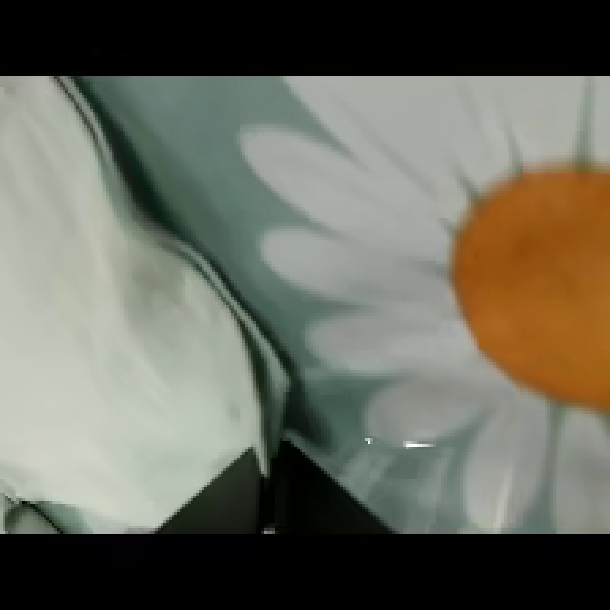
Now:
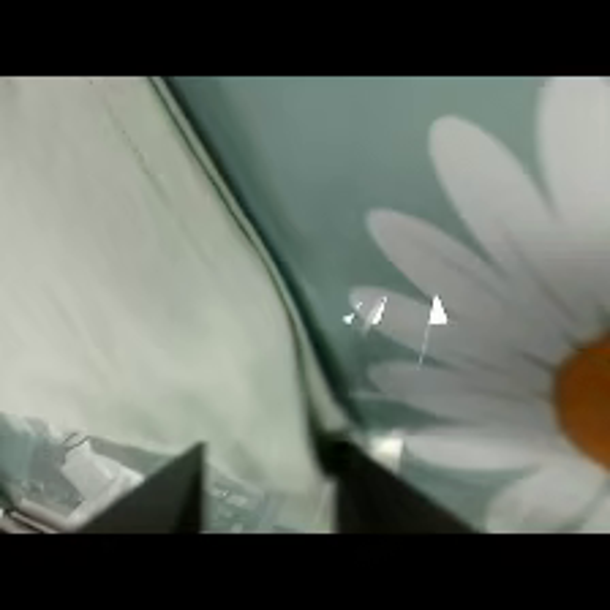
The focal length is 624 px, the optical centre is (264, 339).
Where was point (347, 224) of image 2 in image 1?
[233, 157]
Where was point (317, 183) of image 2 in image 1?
[198, 121]
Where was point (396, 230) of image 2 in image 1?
[268, 146]
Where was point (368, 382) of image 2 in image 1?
[310, 349]
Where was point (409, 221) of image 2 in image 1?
[275, 131]
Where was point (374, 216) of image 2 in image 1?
[248, 138]
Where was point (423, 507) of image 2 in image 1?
on the gripper
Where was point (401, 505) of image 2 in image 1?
on the gripper
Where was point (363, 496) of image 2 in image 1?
on the gripper
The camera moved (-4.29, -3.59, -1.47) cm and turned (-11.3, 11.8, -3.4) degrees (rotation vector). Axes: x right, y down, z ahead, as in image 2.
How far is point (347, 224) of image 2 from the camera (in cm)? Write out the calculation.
Match in image 1: (233, 157)
Lens distortion: small
Without the rotation = (233, 157) rotated by (11.3, -11.8, 3.4) degrees = (109, -1)
Parallax in x = 109 - 347 = -238 px
Pixels from centre = 109 - 264 = -155 px
Depth = (focal length * move right - pixels from centre * move ahead) / parallax = (624 * (-4.29) - (-155) * (-1.47)) / (-238) = (-2676.96 - 227.85) / (-238) = -2904.81 / (-238) = 12.2 cm
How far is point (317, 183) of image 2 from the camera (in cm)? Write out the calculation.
Match in image 1: (198, 121)
Lens distortion: small
Without the rotation = (198, 121) rotated by (11.3, -11.8, 3.4) degrees = (69, -52)
Parallax in x = 69 - 317 = -248 px
Pixels from centre = 69 - 264 = -195 px
Depth = (focal length * move right - pixels from centre * move ahead) / parallax = (624 * (-4.29) - (-195) * (-1.47)) / (-248) = (-2676.96 - 286.65) / (-248) = -2963.61 / (-248) = 12.0 cm
